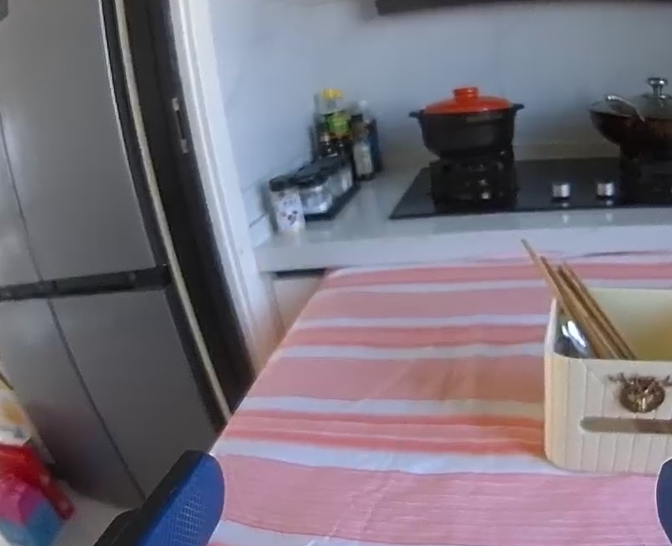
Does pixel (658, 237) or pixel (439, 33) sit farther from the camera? I'd go with pixel (439, 33).
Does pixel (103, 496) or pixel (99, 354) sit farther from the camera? I'd go with pixel (103, 496).
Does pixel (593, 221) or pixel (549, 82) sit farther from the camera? I'd go with pixel (549, 82).
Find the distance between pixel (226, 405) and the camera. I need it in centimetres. Somewhere near 108.9cm.
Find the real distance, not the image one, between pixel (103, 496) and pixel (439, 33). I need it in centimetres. Around 173.1cm.
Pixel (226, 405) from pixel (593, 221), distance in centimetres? Somewhere around 82.4cm.
